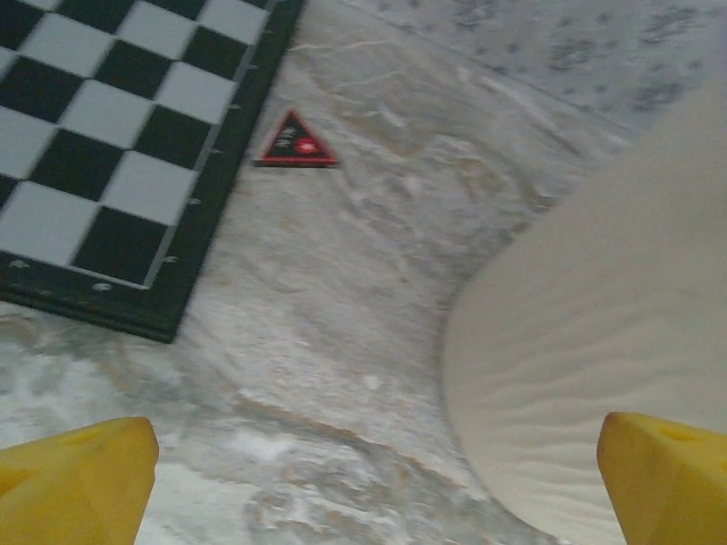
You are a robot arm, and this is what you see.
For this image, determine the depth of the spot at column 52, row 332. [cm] 25.5
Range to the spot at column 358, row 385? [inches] 11.9
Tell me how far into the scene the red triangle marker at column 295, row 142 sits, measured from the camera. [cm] 34.9
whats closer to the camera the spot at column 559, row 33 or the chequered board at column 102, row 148 chequered board at column 102, row 148
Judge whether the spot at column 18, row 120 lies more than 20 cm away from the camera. yes
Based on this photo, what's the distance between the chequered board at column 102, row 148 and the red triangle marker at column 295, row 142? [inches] 5.4
